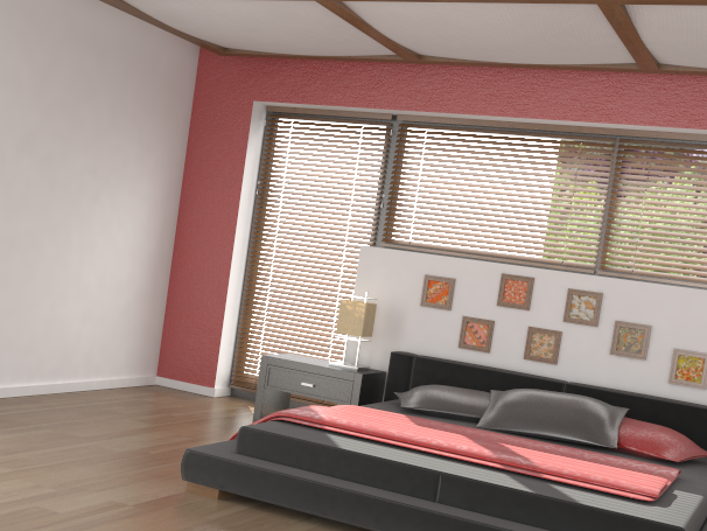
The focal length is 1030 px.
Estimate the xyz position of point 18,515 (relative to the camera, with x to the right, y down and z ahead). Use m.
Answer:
(-1.22, 0.91, 3.64)

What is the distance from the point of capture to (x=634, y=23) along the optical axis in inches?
199

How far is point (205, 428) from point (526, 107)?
9.05ft

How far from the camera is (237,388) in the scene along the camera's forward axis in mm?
7378

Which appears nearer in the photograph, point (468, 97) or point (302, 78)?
point (468, 97)

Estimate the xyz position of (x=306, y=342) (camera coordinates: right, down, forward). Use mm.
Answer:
(-331, 538, 7195)

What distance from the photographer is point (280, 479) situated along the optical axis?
419 centimetres

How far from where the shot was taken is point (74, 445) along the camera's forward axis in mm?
4972

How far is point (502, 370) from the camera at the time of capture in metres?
6.20

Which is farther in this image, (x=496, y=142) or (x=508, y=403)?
(x=496, y=142)

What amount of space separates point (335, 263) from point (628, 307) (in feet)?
6.64

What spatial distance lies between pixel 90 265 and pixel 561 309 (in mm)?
2964

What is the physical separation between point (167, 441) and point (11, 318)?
4.37 feet

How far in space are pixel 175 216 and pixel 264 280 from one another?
31.7 inches

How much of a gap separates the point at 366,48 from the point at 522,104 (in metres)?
1.02

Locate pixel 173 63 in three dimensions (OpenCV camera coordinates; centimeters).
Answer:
(-125, -140, 718)

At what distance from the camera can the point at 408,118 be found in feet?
22.9

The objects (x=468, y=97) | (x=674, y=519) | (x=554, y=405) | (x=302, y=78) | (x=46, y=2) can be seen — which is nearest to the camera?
(x=674, y=519)

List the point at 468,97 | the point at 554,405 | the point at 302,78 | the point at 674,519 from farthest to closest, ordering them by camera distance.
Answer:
the point at 302,78 → the point at 468,97 → the point at 554,405 → the point at 674,519

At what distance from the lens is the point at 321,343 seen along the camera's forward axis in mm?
7160

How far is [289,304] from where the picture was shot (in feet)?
23.8

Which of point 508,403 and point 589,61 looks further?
point 589,61

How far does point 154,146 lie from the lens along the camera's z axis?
7096mm
